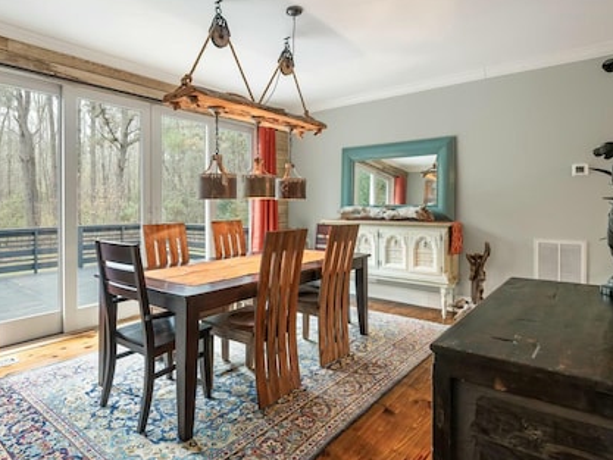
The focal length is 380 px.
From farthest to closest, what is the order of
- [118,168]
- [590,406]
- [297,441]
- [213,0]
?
1. [118,168]
2. [213,0]
3. [297,441]
4. [590,406]

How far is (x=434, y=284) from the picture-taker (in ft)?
13.2

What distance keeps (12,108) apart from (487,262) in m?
4.53

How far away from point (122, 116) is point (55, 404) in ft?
8.29

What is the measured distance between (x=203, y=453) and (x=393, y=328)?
7.37 feet

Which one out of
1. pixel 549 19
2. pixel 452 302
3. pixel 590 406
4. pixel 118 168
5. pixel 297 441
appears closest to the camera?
pixel 590 406

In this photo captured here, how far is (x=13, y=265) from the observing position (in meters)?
3.00

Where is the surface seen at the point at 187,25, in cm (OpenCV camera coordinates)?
(-91, -156, 275)

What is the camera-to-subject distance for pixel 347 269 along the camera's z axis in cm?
289

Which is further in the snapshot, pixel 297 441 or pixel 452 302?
pixel 452 302

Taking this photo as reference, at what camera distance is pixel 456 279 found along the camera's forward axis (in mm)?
4137

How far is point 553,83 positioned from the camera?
360 cm

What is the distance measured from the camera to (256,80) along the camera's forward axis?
160 inches

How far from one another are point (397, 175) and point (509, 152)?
45.4 inches

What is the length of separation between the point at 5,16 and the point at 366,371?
3.58m

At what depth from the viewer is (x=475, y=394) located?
77 centimetres

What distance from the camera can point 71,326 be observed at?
327 cm

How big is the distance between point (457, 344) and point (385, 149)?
13.1 feet

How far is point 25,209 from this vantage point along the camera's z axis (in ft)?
9.66

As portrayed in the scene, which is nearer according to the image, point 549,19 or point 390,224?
point 549,19

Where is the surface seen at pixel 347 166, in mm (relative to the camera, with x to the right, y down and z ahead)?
(505, -819, 4867)

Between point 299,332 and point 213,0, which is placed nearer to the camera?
point 213,0

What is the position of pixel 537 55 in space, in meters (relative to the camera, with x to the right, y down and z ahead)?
(2.09, -1.61, 3.56)
